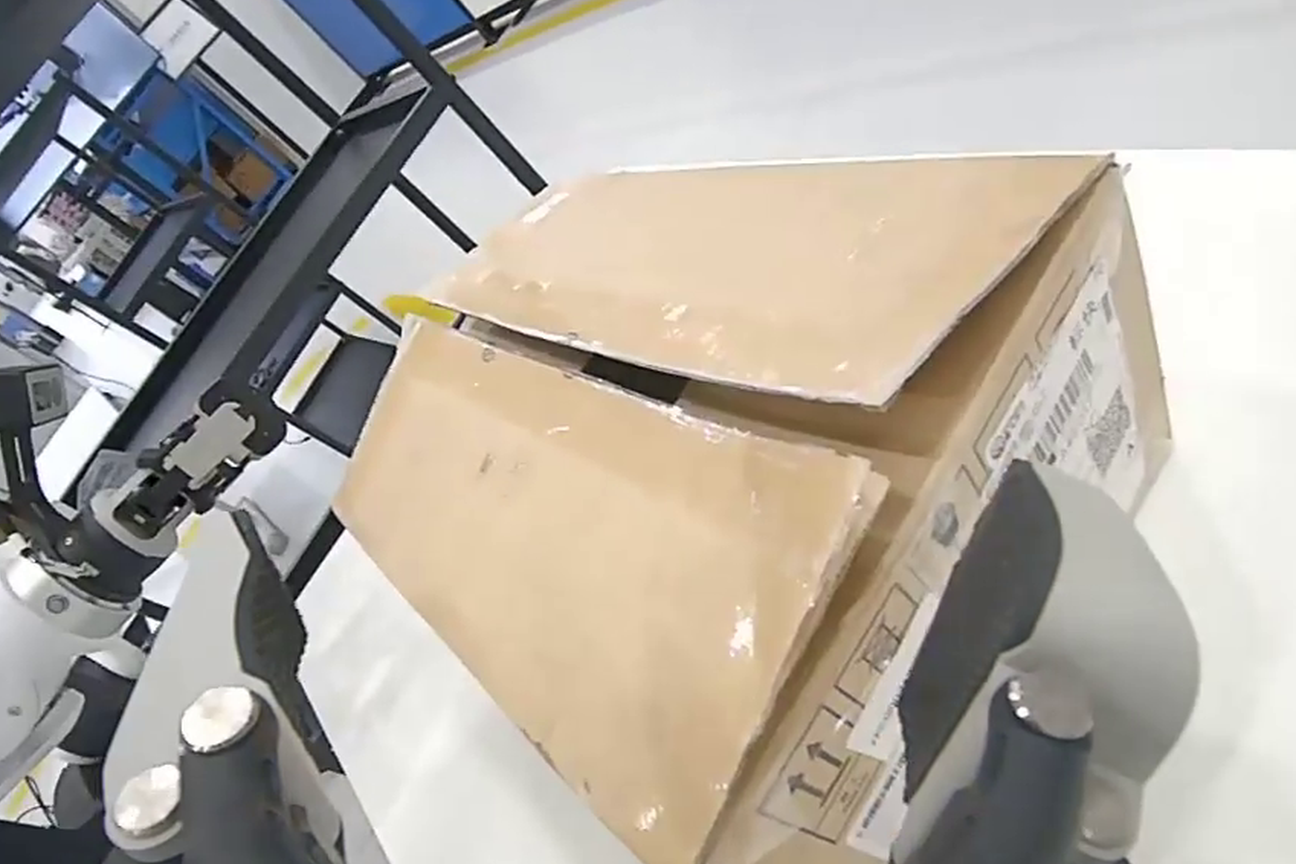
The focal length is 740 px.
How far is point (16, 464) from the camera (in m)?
0.42
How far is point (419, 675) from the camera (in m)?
0.54
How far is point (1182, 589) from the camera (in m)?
0.29
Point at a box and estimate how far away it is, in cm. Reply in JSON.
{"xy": [707, 440], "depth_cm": 23.4}
